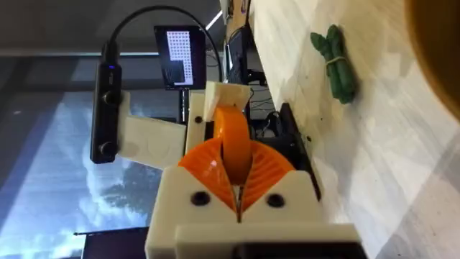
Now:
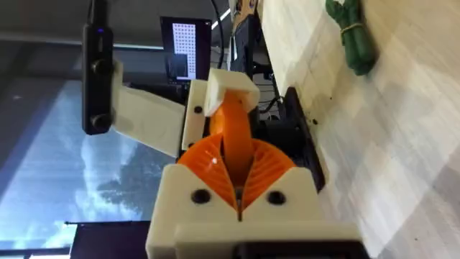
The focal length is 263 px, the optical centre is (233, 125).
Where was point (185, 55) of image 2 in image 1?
[181, 61]
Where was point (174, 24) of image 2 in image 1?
[168, 32]
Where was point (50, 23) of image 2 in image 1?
[44, 35]
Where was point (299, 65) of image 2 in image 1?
[291, 83]
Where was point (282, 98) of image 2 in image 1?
[278, 113]
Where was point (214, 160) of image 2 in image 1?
moved
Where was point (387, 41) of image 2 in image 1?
[366, 76]
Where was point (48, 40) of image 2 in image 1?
[43, 52]
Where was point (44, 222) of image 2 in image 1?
[51, 233]
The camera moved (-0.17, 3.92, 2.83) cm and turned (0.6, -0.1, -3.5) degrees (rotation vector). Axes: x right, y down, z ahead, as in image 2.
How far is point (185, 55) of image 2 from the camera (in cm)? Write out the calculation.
Match in image 1: (181, 61)
Lens distortion: small
With the camera's turn undone = (181, 61) rotated by (-0.6, 0.1, 3.5) degrees = (186, 61)
Parallax in y = 61 - 55 = 6 px, too small to triangulate
Estimated depth ≈ 205.5 cm
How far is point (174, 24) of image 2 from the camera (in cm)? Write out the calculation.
Match in image 1: (168, 32)
Lens distortion: small
With the camera's turn undone = (168, 32) rotated by (-0.6, 0.1, 3.5) degrees = (174, 31)
Parallax in y = 31 - 24 = 7 px, too small to triangulate
Estimated depth ≈ 184.8 cm
